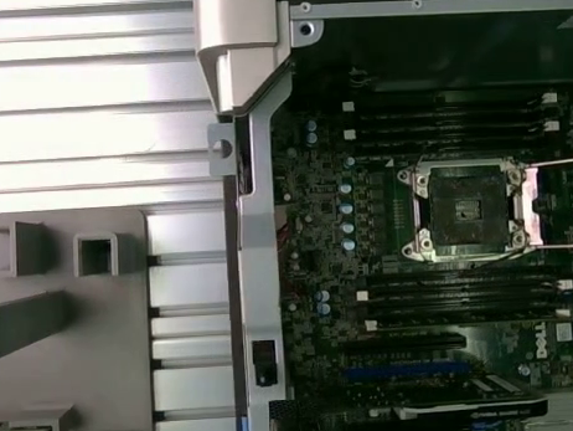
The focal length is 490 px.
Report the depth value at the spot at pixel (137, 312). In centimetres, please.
36.8
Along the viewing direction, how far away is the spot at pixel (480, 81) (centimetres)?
36.5
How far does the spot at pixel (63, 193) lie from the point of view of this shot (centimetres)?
37.5
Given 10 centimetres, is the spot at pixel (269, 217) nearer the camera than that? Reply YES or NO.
NO
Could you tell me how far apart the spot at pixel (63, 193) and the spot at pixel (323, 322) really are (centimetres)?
22.2
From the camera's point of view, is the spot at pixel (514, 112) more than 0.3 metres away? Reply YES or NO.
YES
